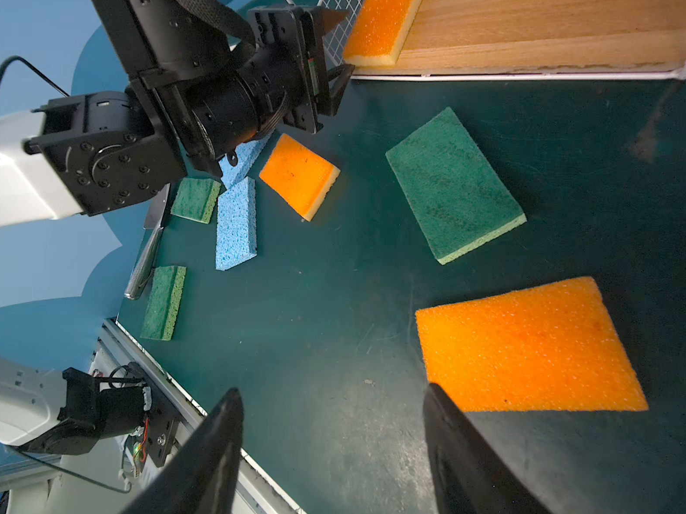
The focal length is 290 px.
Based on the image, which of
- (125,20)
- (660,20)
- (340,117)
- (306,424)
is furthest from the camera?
(340,117)

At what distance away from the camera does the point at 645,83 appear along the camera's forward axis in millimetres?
210

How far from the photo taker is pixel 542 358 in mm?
198

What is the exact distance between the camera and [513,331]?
0.209m

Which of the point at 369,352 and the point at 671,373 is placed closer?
the point at 671,373

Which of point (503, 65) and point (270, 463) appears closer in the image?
point (503, 65)

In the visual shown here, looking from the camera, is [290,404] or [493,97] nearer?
[493,97]

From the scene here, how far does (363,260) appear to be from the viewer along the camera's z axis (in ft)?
1.012

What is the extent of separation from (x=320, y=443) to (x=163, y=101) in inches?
12.09

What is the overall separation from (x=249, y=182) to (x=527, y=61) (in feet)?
1.172

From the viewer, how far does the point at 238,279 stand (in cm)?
42.1

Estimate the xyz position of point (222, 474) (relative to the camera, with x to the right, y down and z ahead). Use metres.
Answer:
(-0.033, 0.055, 0.081)

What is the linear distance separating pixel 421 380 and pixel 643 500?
5.01 inches

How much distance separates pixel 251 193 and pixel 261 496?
352 mm

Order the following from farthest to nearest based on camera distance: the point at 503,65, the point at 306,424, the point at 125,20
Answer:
the point at 306,424, the point at 503,65, the point at 125,20

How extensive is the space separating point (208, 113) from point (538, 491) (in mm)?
328

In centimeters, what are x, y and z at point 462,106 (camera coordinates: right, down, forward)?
(11.4, -13.5, 28.2)

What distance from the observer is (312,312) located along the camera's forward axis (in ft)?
1.090

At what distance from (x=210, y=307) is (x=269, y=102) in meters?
0.318

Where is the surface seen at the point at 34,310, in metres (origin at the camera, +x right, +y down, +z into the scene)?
(-0.650, 0.106, 0.581)

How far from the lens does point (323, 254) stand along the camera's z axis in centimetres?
34.1

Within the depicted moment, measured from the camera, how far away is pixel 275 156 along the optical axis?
1.307 ft

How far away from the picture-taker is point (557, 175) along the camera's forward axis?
0.229 m
